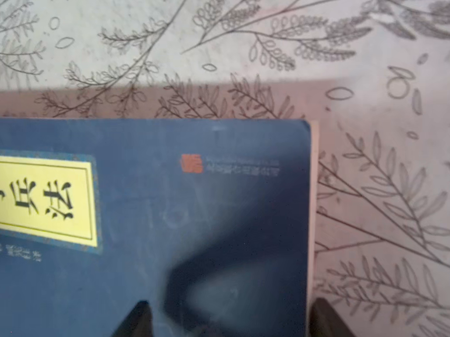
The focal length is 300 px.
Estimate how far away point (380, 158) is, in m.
0.09
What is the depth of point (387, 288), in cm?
9.0
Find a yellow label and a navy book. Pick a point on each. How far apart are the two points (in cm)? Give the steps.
Yellow label: pixel (19, 194), depth ≈ 11.9 cm
Navy book: pixel (86, 217), depth ≈ 10.8 cm
Difference in the image plane ≈ 3.3 cm
Depth difference = 11.9 − 10.8 = 1.1 cm
Distance = √(difference in the image plane² + depth difference²) = √(3.3² + 1.1²) = 3.5 cm
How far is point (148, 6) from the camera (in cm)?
12.0
